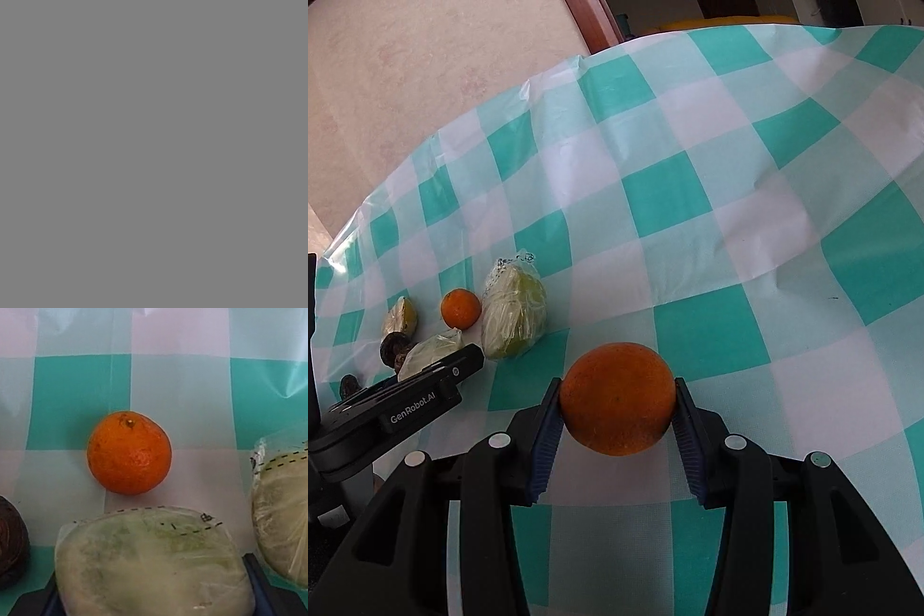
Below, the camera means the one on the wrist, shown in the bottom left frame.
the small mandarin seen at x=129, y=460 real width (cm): 3.8
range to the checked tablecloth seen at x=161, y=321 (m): 0.179
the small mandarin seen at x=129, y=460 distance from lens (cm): 13.9
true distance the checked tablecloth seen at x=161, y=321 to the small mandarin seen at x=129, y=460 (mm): 95
